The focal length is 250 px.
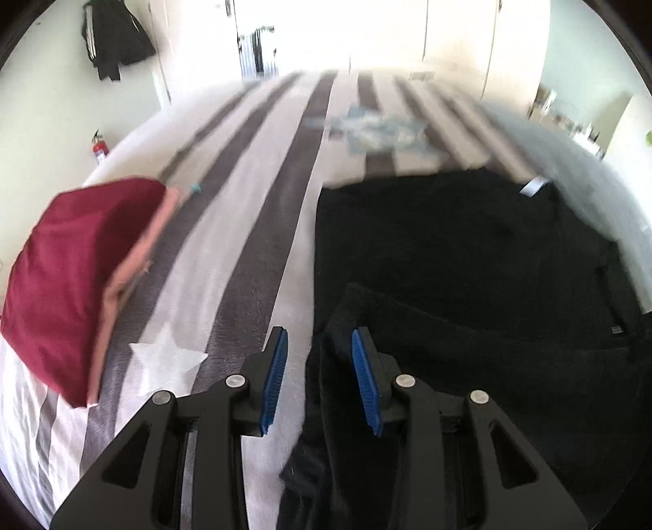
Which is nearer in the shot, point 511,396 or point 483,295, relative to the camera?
point 511,396

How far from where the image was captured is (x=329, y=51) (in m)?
0.945

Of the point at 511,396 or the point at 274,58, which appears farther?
the point at 274,58

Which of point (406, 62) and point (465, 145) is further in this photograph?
point (406, 62)

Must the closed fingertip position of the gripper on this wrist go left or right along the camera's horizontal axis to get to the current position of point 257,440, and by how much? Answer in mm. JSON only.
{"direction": "left", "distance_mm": 37}

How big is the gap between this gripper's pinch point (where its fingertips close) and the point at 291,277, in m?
0.069

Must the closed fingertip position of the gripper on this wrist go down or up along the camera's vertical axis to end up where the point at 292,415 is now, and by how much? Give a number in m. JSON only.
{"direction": "down", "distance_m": 0.057}

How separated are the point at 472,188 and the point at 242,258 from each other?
0.847ft

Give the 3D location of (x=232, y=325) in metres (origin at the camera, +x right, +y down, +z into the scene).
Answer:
(-0.062, 0.043, 0.167)

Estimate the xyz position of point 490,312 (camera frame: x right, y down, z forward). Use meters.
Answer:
(0.122, 0.034, 0.145)

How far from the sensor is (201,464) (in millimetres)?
39

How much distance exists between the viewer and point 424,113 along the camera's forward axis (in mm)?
402

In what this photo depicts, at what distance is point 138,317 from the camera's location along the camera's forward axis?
16.8cm

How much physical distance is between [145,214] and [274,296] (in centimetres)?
16.1

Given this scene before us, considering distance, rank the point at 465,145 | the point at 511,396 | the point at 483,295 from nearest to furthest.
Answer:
the point at 511,396
the point at 483,295
the point at 465,145

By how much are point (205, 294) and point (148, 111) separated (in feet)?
7.602

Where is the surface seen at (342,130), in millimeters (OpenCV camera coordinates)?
(36, -207, 342)

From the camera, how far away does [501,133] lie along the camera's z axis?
381 millimetres

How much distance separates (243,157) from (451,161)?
0.951 feet

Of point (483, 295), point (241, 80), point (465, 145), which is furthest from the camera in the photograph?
point (241, 80)

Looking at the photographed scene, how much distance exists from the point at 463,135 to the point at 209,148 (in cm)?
43.6

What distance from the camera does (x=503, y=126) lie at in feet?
1.351

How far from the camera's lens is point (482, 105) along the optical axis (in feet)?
1.635

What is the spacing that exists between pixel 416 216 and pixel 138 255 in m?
0.265

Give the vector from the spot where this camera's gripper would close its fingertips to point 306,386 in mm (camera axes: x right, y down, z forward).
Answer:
(-7, 39, 10)

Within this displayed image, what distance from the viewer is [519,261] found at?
0.557 feet

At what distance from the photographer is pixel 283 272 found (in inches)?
7.63
